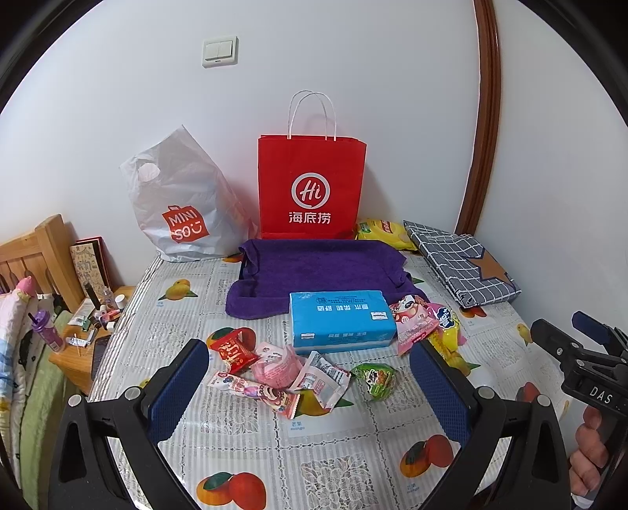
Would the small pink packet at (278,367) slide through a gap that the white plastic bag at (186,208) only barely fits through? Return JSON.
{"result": "yes"}
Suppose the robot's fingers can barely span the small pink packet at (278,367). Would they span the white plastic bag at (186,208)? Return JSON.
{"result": "no"}
